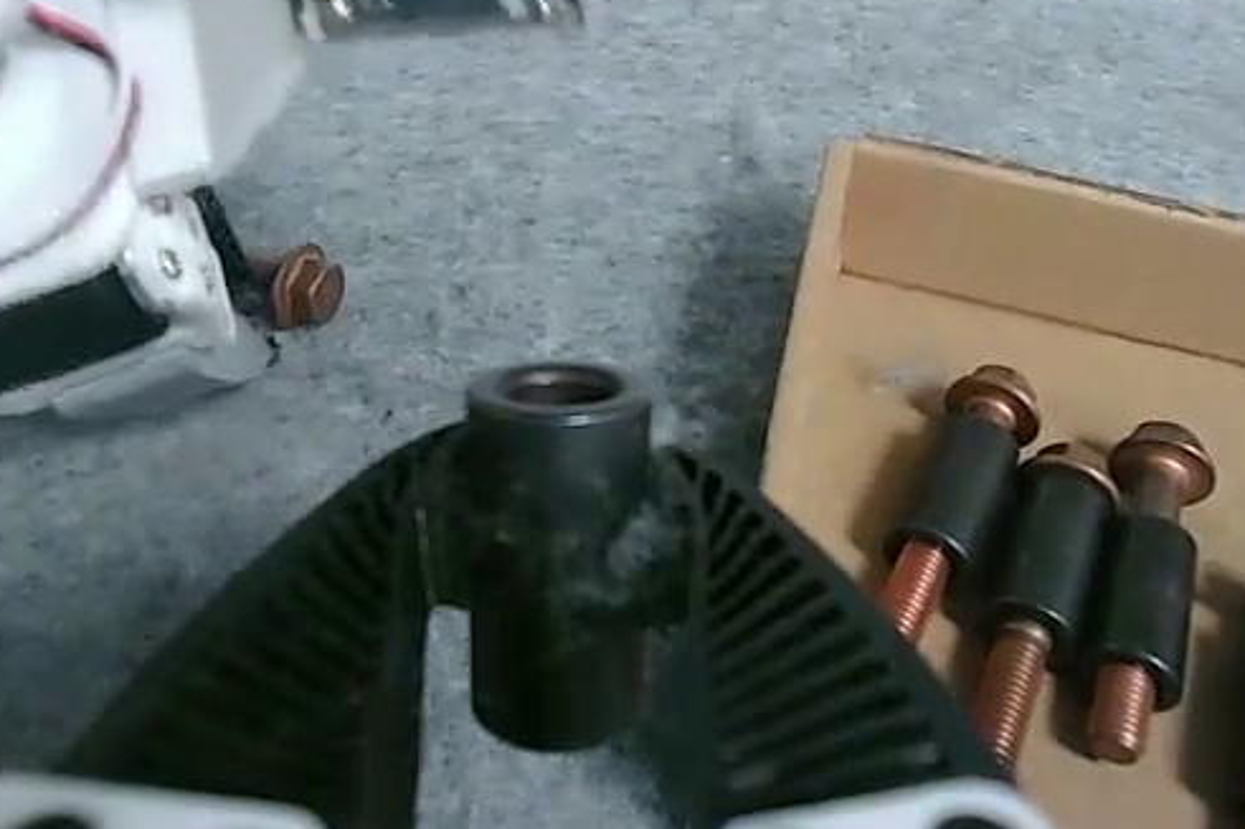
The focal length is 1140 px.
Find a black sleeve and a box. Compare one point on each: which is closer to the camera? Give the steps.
Black sleeve: pixel (548, 564), depth ~ 10.4 cm
Box: pixel (1096, 262), depth ~ 26.8 cm
Depths: 10.4 < 26.8
Answer: black sleeve
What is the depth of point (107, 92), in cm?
16.4
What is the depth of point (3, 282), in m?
0.17
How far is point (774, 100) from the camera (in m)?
0.35
